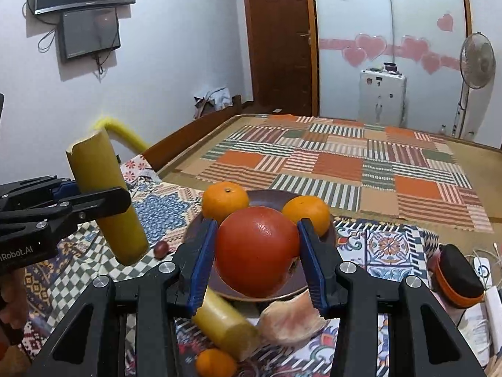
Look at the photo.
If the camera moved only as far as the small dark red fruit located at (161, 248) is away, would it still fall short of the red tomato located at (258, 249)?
no
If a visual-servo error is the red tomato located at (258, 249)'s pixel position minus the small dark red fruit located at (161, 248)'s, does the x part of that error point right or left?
right
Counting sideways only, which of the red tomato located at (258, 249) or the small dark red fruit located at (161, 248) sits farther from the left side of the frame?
the red tomato
